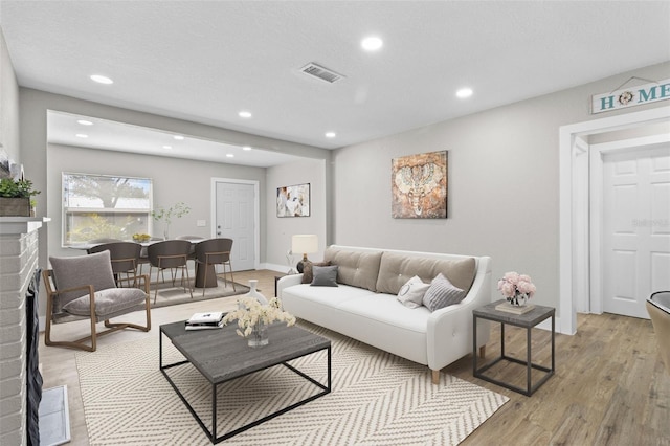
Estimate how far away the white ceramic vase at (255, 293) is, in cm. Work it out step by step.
Endpoints: (250, 279), (263, 304)
Real size: about 22.2 cm
Apparent size = sqrt((263 - 250)^2 + (304 - 279)^2) = 28 px
Focal length: about 340 px
Distance from the camera = focal length * real size / apparent size = 340 * 22.2 / 28 = 269.6 cm
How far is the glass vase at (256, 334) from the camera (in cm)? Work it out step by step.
Endpoints: (258, 322), (258, 347)
Real size: about 16.3 cm
Apparent size = 347 - 322 = 25 px
Distance from the camera = focal length * real size / apparent size = 340 * 16.3 / 25 = 221.7 cm
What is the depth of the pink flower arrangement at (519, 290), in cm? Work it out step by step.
Endpoints: (498, 288), (536, 288)
Real size: about 27.6 cm
Apparent size = 536 - 498 = 38 px
Distance from the camera = focal length * real size / apparent size = 340 * 27.6 / 38 = 246.9 cm
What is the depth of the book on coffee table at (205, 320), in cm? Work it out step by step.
Endpoints: (185, 322), (222, 319)
Real size: about 28.3 cm
Apparent size = sqrt((222 - 185)^2 + (322 - 319)^2) = 37 px
Distance from the camera = focal length * real size / apparent size = 340 * 28.3 / 37 = 260.1 cm
